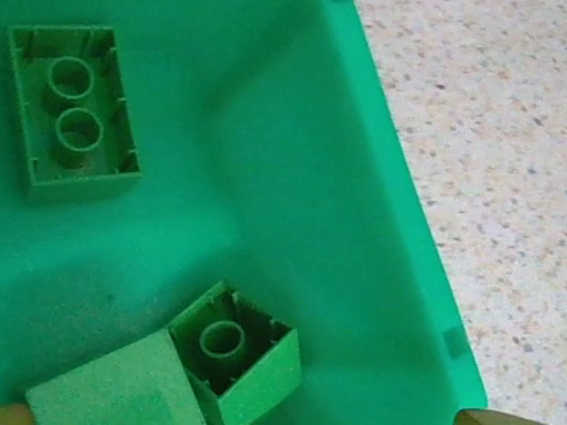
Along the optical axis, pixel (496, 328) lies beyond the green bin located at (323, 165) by 9.0 cm.
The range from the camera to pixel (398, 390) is 15.1 cm.
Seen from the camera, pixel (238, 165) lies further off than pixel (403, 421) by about 4.6 cm.
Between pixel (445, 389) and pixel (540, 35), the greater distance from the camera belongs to pixel (540, 35).
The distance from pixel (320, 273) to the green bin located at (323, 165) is 3.2 cm.
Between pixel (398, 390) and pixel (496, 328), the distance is 11.5 cm.
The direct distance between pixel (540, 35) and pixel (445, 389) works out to 23.1 cm.
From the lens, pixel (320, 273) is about 17.0 cm away.
